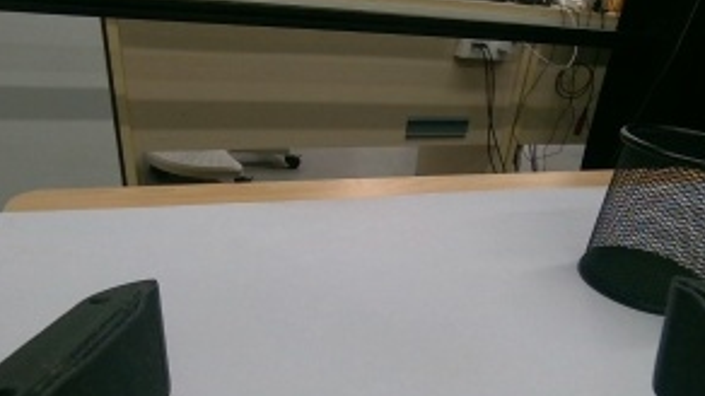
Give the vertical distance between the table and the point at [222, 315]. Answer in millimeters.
0 mm

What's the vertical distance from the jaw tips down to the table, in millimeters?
109 mm

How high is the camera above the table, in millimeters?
171 mm

